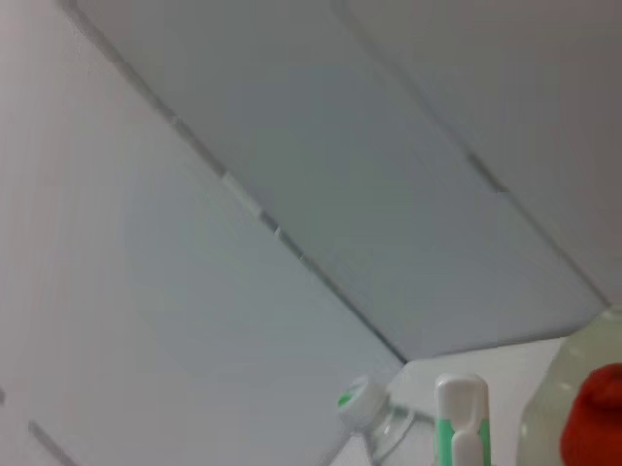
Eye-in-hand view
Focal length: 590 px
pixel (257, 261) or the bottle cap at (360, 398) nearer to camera Looking at pixel (257, 261) and the bottle cap at (360, 398), what sits nearer the lens is the bottle cap at (360, 398).
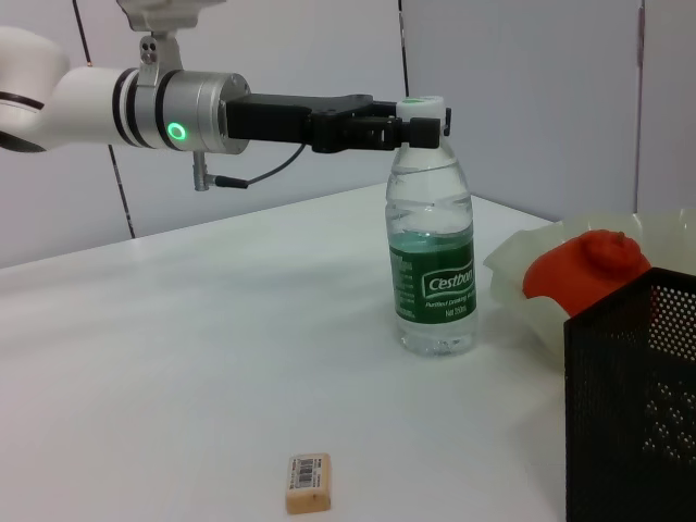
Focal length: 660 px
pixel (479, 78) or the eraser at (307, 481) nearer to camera Looking at pixel (479, 78) and the eraser at (307, 481), what sits nearer the lens is the eraser at (307, 481).
